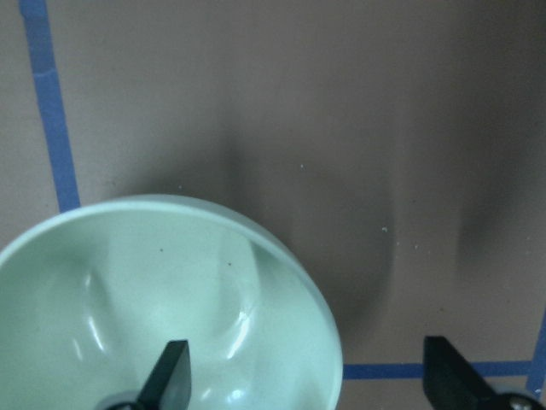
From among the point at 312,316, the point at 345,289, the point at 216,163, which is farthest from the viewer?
the point at 345,289

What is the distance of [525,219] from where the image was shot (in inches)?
7.42

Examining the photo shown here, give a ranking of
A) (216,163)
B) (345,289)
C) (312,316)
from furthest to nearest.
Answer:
(345,289) > (216,163) > (312,316)

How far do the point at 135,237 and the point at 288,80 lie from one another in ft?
0.323

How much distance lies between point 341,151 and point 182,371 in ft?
0.360

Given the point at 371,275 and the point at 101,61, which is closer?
the point at 101,61

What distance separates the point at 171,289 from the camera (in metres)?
0.195

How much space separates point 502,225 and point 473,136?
0.047m

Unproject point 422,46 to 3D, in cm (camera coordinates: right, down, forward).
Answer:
(6.1, -6.5, 16.4)

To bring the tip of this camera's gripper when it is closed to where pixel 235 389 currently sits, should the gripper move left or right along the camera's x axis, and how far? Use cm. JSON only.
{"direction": "left", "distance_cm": 3.1}

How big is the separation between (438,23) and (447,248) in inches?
4.00

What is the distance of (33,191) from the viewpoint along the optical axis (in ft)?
0.598

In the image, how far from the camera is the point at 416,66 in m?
0.166

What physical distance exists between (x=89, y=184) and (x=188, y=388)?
0.329 ft

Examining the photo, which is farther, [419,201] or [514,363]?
[514,363]

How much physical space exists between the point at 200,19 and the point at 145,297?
13.0 cm

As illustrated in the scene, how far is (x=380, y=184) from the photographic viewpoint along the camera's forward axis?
0.599ft

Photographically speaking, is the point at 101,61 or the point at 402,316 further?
the point at 402,316

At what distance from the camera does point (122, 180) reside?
0.181m

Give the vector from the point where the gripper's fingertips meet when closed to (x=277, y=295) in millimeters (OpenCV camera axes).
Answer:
(-10, -16, 22)

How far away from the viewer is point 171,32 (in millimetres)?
161

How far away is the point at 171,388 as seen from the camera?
12.0cm

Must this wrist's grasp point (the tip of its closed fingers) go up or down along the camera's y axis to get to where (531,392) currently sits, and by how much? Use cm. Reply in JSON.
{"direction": "down", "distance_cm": 4.8}

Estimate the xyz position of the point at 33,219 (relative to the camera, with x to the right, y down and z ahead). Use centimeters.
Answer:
(-11.4, 0.7, 18.7)

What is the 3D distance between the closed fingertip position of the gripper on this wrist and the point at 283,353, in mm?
21

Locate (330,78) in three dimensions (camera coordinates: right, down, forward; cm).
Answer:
(2.4, -5.4, 16.8)

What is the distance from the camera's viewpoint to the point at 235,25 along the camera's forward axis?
0.161 meters
